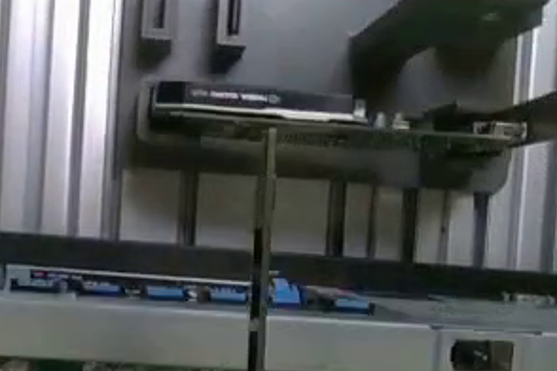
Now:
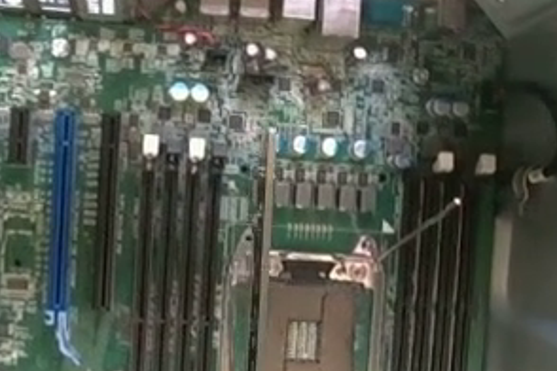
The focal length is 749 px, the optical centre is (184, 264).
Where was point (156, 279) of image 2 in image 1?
out of view
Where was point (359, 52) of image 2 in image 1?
hidden
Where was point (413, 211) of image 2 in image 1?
out of view
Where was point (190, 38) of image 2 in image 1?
hidden
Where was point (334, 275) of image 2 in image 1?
out of view
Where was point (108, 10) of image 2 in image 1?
hidden
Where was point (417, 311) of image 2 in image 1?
out of view
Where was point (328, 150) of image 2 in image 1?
out of view
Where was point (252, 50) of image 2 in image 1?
hidden
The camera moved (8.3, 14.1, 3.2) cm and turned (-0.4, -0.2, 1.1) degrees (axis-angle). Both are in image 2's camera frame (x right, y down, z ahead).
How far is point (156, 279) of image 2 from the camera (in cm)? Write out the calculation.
In image 1: out of view, so can't triangulate
Estimated depth ≈ 35.0 cm
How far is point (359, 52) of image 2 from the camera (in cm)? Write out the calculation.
In image 1: hidden, so can't triangulate
Estimated depth ≈ 34.5 cm
